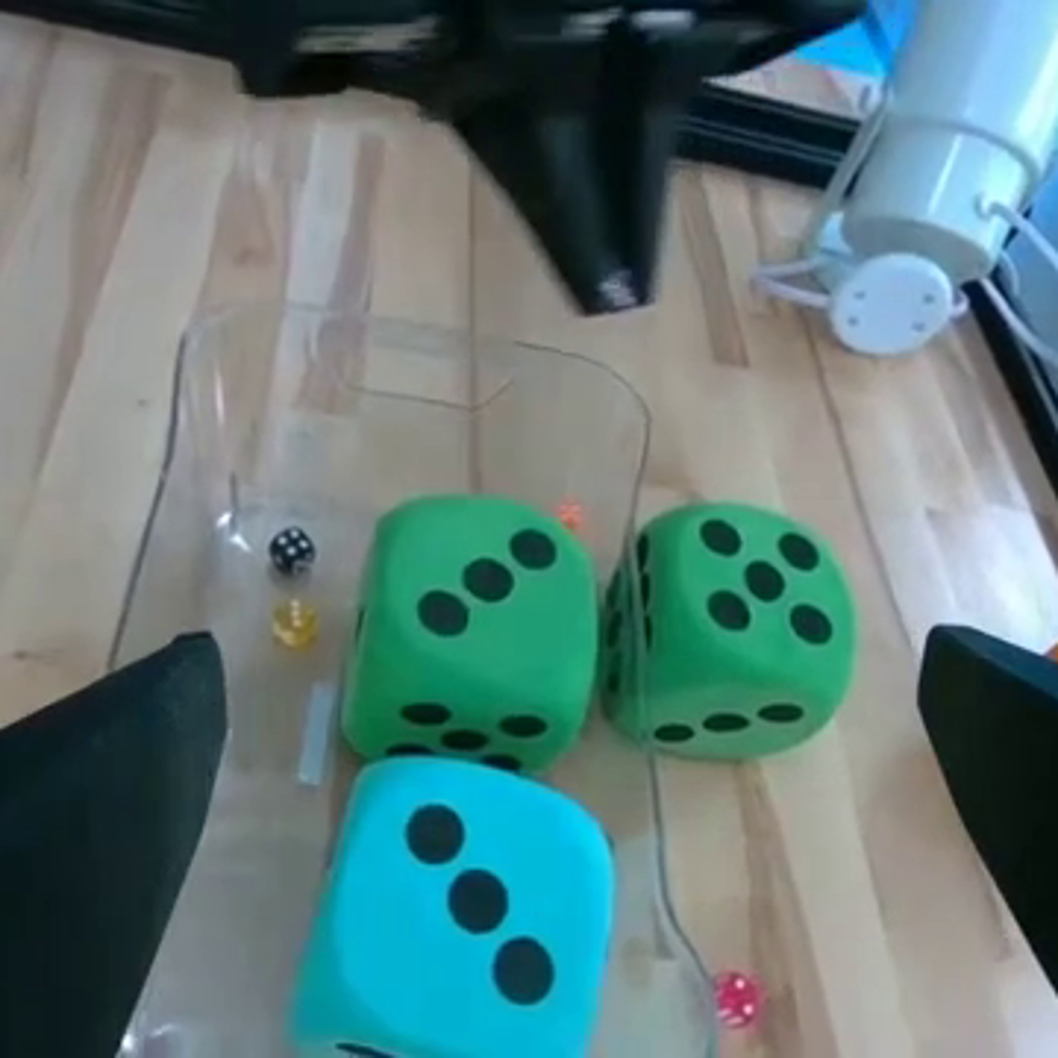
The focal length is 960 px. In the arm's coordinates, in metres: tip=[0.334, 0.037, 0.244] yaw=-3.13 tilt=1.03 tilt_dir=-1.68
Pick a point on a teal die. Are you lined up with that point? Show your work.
Teal die: at (451, 971)
Spot straight below the gripper: (415, 1009)
Gap right in the picture ≈ 0.009 m
Gap up in the picture ≈ 0.009 m
Picture right, in the arm's axes = (cos(yaw), sin(yaw)) = (cos(-3.13), sin(-3.13)) = (-1.000, -0.012)
Picture up, in the arm's axes = (-sin(yaw), cos(yaw)) = (0.012, -1.000)
Move = gap right × picture right + gap up × picture up = 0.009 × (-1.000, -0.012) + 0.009 × (0.012, -1.000) = (-0.009, -0.009) m
New position = tip + move = (0.334, 0.037) + (-0.009, -0.009) = (0.325, 0.028) m
Length of the move = √((-0.009)² + (-0.009)²) = 0.013 m
Lined up (within 0.02 m)? 0.013 < 0.02, so yes
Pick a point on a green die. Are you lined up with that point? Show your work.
Green die: at (471, 671)
Spot straight below the gripper: (415, 1009)
Gap right in the picture ≈ 0.012 m
Gap up in the picture ≈ 0.097 m
Picture right, in the arm's axes = (cos(yaw), sin(yaw)) = (cos(-3.13), sin(-3.13)) = (-1.000, -0.012)
Picture up, in the arm's axes = (-sin(yaw), cos(yaw)) = (0.012, -1.000)
Move = gap right × picture right + gap up × picture up = 0.012 × (-1.000, -0.012) + 0.097 × (0.012, -1.000) = (-0.011, -0.097) m
New position = tip + move = (0.334, 0.037) + (-0.011, -0.097) = (0.323, -0.060) m
Length of the move = √((-0.011)² + (-0.097)²) = 0.098 m
Lined up (within 0.02 m)? 0.098 ≥ 0.02, so no
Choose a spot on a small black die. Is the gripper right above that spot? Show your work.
Small black die: at (289, 548)
Spot straight below the gripper: (415, 1009)
Gap right in the picture ≈ -0.055 m
Gap up in the picture ≈ 0.182 m
Picture right, in the arm's axes = (cos(yaw), sin(yaw)) = (cos(-3.13), sin(-3.13)) = (-1.000, -0.012)
Picture up, in the arm's axes = (-sin(yaw), cos(yaw)) = (0.012, -1.000)
Move = gap right × picture right + gap up × picture up = -0.055 × (-1.000, -0.012) + 0.182 × (0.012, -1.000) = (0.057, -0.181) m
New position = tip + move = (0.334, 0.037) + (0.057, -0.181) = (0.391, -0.144) m
Length of the move = √(0.057² + (-0.181)²) = 0.190 m
Lined up (within 0.02 m)? 0.190 ≥ 0.02, so no
